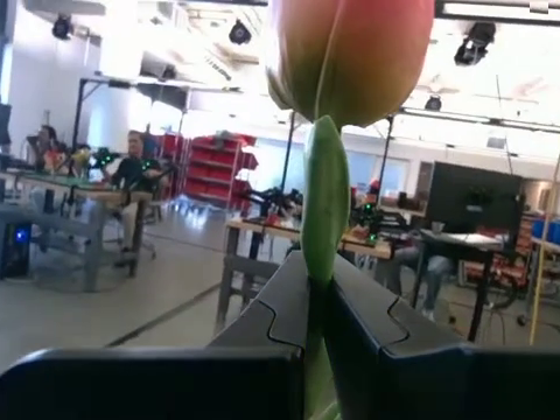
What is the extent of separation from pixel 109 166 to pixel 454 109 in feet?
13.546

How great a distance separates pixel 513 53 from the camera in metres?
4.081

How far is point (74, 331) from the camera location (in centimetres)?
241.1

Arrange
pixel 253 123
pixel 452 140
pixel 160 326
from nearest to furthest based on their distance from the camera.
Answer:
1. pixel 160 326
2. pixel 452 140
3. pixel 253 123

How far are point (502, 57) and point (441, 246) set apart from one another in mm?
2757

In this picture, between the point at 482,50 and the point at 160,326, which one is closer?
the point at 160,326

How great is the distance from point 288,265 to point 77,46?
5966 mm

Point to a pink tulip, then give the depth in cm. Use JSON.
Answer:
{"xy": [348, 57], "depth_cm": 9.2}

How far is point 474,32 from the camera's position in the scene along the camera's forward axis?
3.813m

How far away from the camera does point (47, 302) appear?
2762 millimetres

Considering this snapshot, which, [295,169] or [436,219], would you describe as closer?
[436,219]

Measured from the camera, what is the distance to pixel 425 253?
293.3cm

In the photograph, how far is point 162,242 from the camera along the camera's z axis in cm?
494.7

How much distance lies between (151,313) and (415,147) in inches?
139.75

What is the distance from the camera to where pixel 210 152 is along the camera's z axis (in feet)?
18.339

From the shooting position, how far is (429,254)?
2.934 meters

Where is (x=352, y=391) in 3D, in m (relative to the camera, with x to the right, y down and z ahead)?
(0.014, 0.036, 0.075)

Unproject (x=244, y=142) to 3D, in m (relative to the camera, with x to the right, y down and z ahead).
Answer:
(-0.507, -0.963, 5.461)
